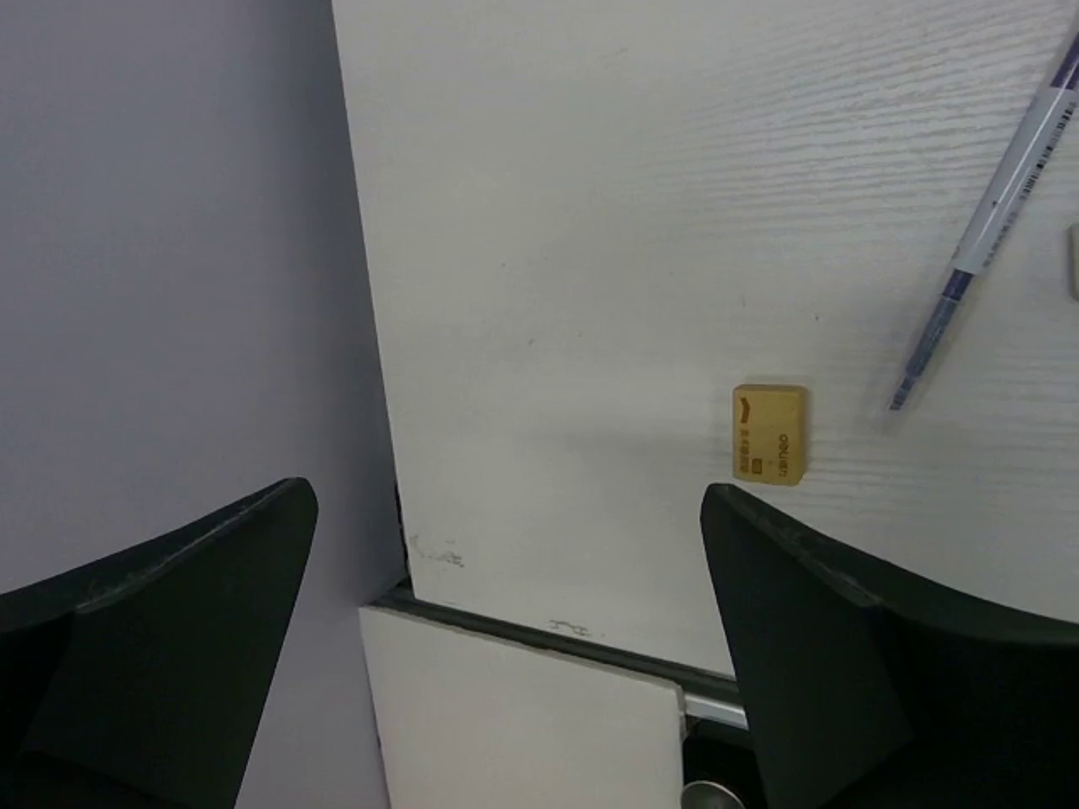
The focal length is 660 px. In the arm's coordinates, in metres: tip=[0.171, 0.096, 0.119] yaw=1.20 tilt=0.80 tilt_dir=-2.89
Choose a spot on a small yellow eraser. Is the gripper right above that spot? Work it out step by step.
Small yellow eraser: pixel (766, 433)
Spot straight below the gripper: (678, 394)
Error right in the image ~ 0.035 m
Error up in the image ~ -0.007 m
Image right, in the arm's axes = (cos(yaw), sin(yaw)) = (cos(1.20), sin(1.20)) = (0.362, 0.932)
Image up, in the arm's axes = (-sin(yaw), cos(yaw)) = (-0.932, 0.362)
Move = error right * image right + error up * image up = 0.035 * (0.362, 0.932) + (-0.007) * (-0.932, 0.362) = (0.019, 0.030) m
Target = tip + move = (0.171, 0.096) + (0.019, 0.030) = (0.190, 0.126) m
Length of the move = sqrt(0.019**2 + 0.030**2) = 0.036 m
Lined up (within 0.02 m)? 0.036 >= 0.02, so no
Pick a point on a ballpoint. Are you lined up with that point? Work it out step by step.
Ballpoint: pixel (987, 226)
Spot straight below the gripper: (678, 394)
Error right in the image ~ 0.087 m
Error up in the image ~ 0.060 m
Image right, in the arm's axes = (cos(yaw), sin(yaw)) = (cos(1.20), sin(1.20)) = (0.362, 0.932)
Image up, in the arm's axes = (-sin(yaw), cos(yaw)) = (-0.932, 0.362)
Move = error right * image right + error up * image up = 0.087 * (0.362, 0.932) + 0.060 * (-0.932, 0.362) = (-0.024, 0.103) m
Target = tip + move = (0.171, 0.096) + (-0.024, 0.103) = (0.147, 0.199) m
Length of the move = sqrt((-0.024)**2 + 0.103**2) = 0.106 m
Lined up (within 0.02 m)? 0.106 >= 0.02, so no
